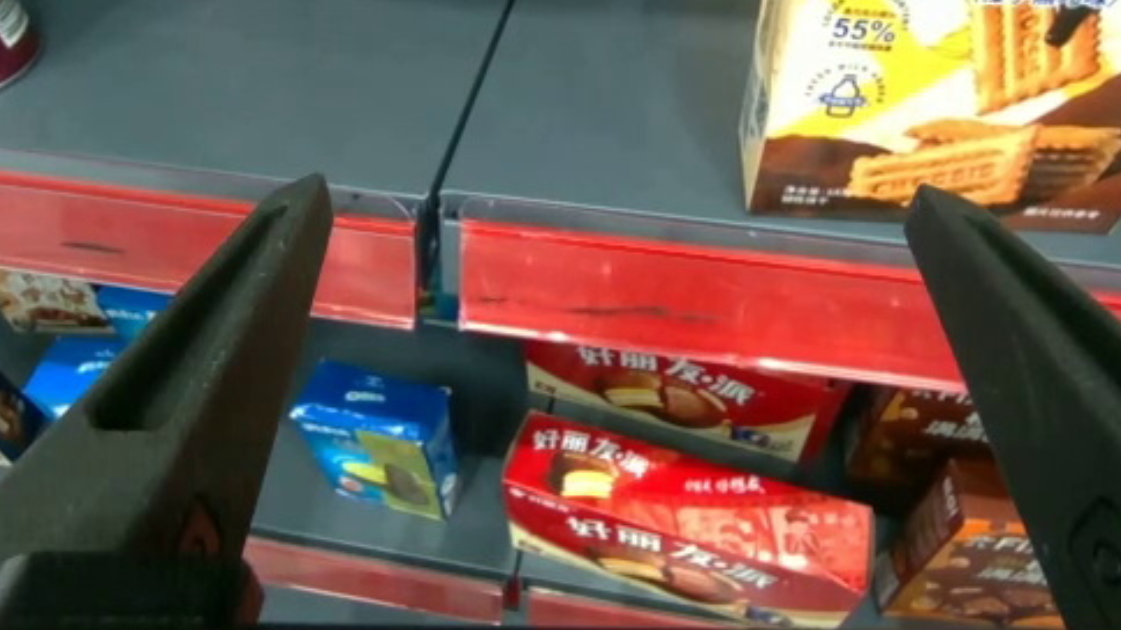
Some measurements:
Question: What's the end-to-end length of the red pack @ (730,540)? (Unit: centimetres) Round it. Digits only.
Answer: 24

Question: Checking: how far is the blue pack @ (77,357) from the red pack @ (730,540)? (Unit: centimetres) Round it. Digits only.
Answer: 48

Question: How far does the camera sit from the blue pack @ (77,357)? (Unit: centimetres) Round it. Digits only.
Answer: 55

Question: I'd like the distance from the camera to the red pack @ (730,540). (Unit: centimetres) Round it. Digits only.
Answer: 49

